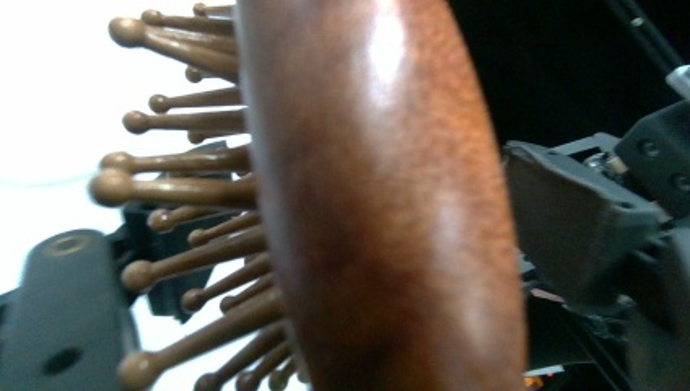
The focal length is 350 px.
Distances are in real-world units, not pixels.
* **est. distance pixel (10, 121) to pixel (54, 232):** 7.6 cm
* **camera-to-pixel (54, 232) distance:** 19.6 cm
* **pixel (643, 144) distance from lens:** 16.5 cm
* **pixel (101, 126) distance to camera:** 24.3 cm
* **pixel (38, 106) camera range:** 22.5 cm
